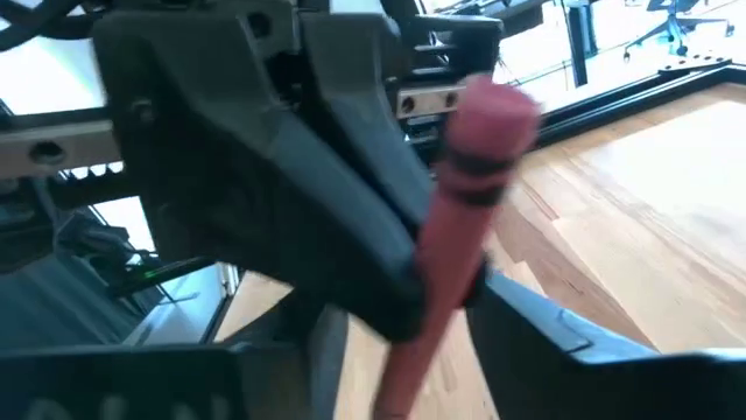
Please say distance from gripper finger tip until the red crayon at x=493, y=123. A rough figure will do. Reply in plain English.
0.07 metres.

